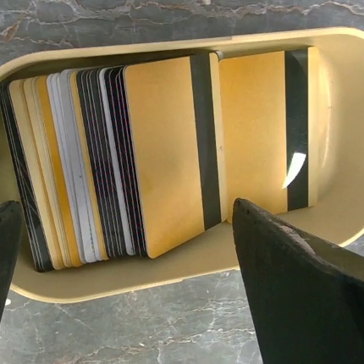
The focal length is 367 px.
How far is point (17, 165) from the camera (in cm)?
15.6
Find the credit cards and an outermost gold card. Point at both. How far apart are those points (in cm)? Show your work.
Credit cards: pixel (104, 161), depth ≈ 15.7 cm
Outermost gold card: pixel (167, 157), depth ≈ 16.1 cm
Offset across the image ≈ 2.8 cm
Depth offset = 16.1 − 15.7 = 0.4 cm
Total distance = √(offset across the image² + depth offset²) = √(2.8² + 0.4²) = 2.8 cm
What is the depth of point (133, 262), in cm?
17.1
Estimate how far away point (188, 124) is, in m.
0.162
